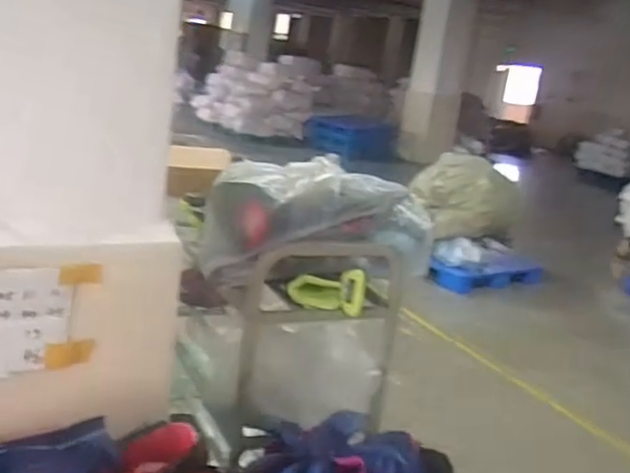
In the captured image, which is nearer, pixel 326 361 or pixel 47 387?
pixel 47 387

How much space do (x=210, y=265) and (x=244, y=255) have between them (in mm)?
74

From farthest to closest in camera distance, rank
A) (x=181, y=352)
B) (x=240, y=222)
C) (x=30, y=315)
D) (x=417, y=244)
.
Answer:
(x=181, y=352), (x=417, y=244), (x=240, y=222), (x=30, y=315)

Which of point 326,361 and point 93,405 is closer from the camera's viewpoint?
point 93,405

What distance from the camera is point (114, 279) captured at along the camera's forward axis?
87.7cm

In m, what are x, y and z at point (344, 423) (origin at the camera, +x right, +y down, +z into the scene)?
(0.047, 0.304, 1.057)

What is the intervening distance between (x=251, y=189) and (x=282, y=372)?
402 millimetres

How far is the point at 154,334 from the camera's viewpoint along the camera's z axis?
2.995 feet

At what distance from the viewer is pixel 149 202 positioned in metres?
0.887

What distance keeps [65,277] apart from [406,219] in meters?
0.633

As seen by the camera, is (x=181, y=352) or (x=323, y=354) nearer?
(x=323, y=354)

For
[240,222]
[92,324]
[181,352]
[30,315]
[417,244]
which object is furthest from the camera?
[181,352]

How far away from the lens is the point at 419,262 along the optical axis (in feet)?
4.170

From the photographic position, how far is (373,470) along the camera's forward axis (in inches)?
33.18

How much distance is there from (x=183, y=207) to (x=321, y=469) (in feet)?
2.963

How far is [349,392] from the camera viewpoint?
1.247 m

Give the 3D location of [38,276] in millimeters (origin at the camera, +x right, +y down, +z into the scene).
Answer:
(-335, 48, 790)

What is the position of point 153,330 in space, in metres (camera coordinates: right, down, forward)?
(-0.226, 0.131, 0.912)

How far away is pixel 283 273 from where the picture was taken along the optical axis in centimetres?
116.1

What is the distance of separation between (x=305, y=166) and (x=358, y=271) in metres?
0.206

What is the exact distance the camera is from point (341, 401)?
48.75 inches

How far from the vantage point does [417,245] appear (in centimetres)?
123.2

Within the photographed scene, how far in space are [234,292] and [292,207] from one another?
0.686ft
